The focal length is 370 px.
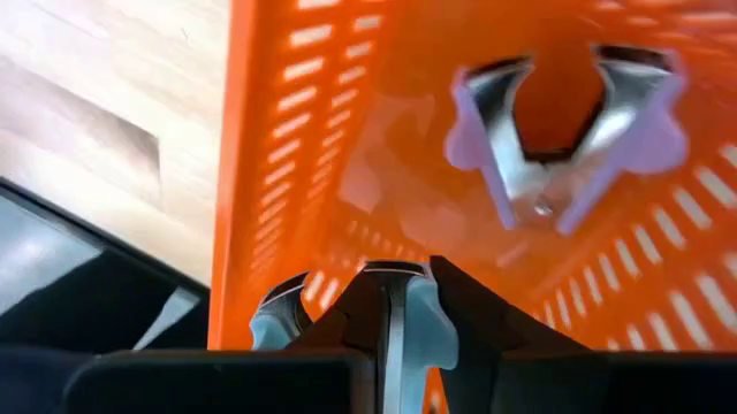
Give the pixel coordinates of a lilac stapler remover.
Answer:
(600, 140)

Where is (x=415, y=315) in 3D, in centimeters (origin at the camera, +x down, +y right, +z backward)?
(2.4, 1.0, -8.5)

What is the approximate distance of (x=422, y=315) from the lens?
3.34 inches

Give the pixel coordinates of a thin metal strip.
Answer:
[393, 328]

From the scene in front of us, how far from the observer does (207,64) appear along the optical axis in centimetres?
14.2

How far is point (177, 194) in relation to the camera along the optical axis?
0.642 ft

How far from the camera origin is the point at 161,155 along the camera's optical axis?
18.2 cm

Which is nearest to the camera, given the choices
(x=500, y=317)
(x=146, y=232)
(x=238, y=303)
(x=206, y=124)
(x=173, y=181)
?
(x=500, y=317)

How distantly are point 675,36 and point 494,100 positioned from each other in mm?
45

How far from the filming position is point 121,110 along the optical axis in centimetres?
17.2

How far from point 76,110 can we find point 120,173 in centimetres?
3.6

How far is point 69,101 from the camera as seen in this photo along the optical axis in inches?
7.09

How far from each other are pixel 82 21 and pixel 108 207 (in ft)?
0.38

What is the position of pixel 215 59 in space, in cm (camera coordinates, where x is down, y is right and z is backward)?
(-5.7, -5.8, -13.9)

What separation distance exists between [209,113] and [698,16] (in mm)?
161

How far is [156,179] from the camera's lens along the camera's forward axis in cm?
19.4

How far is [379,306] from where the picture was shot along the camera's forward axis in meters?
0.07

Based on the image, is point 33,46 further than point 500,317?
Yes

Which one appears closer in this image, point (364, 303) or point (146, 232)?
point (364, 303)
